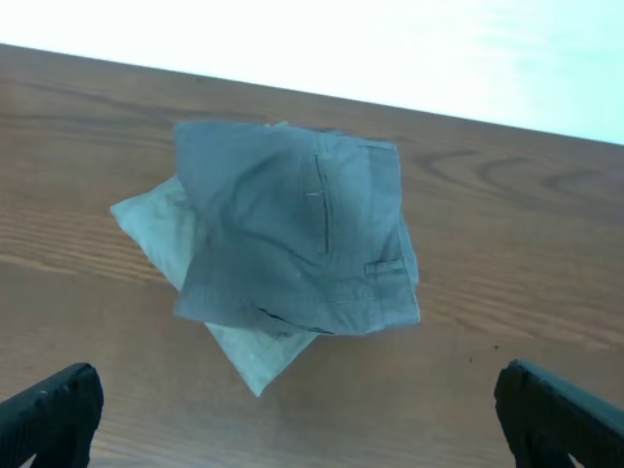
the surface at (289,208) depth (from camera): 17.5 in.
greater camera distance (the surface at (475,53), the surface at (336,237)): The surface at (475,53).
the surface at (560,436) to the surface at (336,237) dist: 15.4 in.
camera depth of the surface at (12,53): 25.4 in.
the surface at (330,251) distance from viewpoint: 18.0 in.
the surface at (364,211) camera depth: 18.9 in.
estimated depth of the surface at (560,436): 2.9 in.
